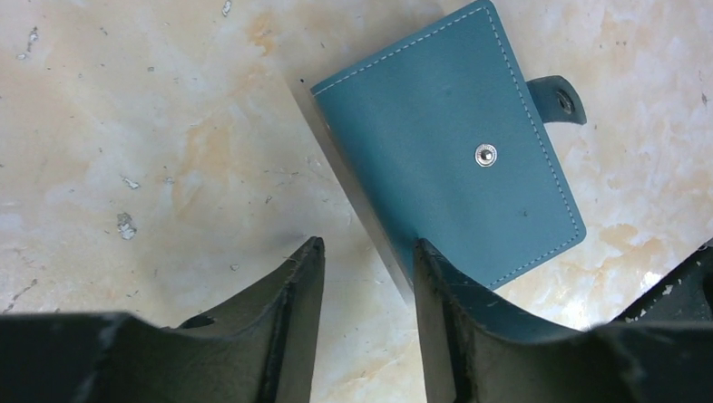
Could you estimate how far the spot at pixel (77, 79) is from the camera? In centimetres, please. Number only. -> 12.9
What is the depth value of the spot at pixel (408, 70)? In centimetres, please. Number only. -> 14.2
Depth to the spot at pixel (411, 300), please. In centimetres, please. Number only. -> 17.5
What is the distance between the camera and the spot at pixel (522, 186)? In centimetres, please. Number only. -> 15.4
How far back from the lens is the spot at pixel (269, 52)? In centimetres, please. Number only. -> 14.8
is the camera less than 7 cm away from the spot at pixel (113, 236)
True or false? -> false
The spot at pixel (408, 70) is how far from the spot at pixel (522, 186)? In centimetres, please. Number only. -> 6.4
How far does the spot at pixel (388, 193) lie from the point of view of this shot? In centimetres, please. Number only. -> 15.1
